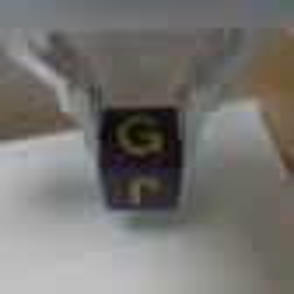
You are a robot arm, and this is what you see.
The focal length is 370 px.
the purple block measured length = 56 mm.
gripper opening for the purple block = 39 mm.
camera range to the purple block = 178 mm.
